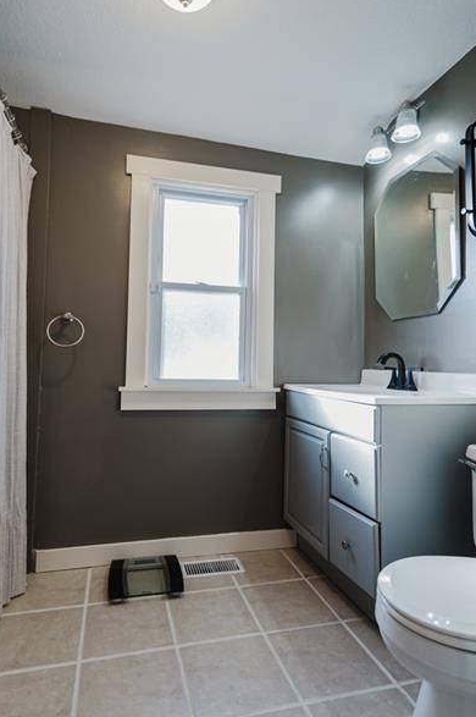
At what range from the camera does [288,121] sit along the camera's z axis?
2.11 meters

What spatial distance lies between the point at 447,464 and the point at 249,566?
1.15 meters

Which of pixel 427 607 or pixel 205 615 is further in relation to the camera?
pixel 205 615

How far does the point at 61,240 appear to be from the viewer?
2.04 metres

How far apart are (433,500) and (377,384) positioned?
880 mm

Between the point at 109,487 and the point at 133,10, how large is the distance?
2084 millimetres

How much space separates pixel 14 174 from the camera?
66.3 inches

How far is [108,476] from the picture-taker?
211 cm

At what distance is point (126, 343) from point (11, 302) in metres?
0.61

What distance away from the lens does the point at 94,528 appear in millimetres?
2090

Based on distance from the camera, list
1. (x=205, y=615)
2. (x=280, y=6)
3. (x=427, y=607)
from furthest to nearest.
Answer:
(x=205, y=615) → (x=280, y=6) → (x=427, y=607)

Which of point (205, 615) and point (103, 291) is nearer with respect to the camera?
point (205, 615)

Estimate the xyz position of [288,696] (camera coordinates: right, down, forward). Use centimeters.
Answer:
(16, 107, 133)

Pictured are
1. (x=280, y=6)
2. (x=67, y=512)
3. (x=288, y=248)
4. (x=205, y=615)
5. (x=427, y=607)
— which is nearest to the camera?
(x=427, y=607)

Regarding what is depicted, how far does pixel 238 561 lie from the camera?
2.20 meters

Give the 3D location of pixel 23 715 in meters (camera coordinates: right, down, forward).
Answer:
(-0.64, 1.06, 1.21)

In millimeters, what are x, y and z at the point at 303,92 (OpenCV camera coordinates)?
(304, -1256, 1887)

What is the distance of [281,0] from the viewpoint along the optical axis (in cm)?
140

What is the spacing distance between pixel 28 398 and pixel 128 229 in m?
1.02

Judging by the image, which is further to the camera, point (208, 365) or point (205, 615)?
point (208, 365)

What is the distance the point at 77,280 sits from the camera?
207 cm

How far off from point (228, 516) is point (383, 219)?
6.19ft

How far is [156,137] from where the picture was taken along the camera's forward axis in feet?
7.20
